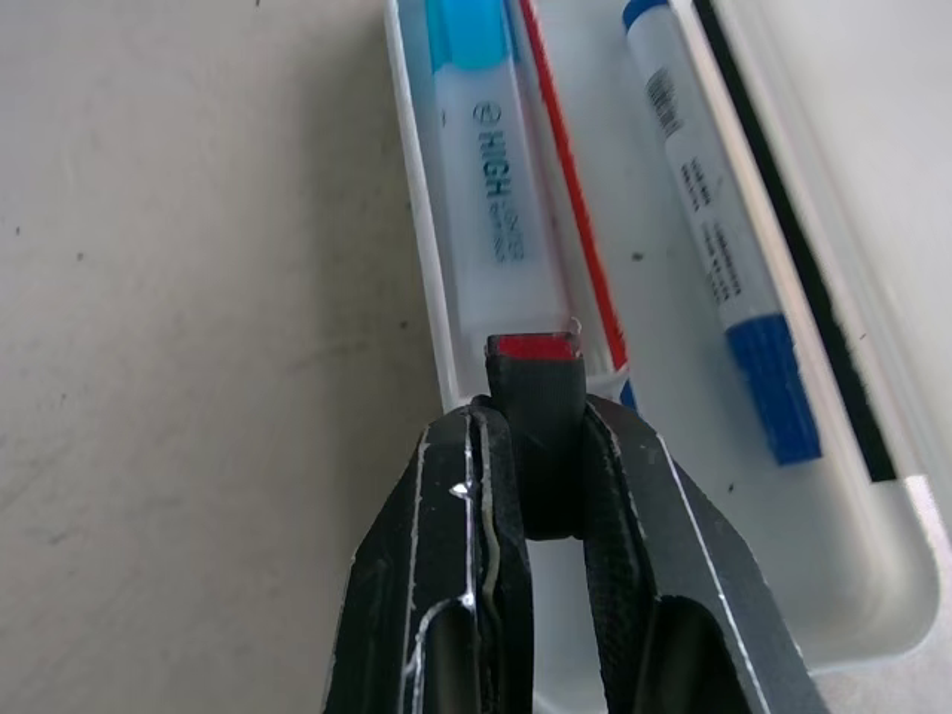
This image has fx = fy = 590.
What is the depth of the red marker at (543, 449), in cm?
9.0
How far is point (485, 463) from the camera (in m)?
0.075
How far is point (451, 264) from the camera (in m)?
0.135
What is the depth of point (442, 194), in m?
0.140
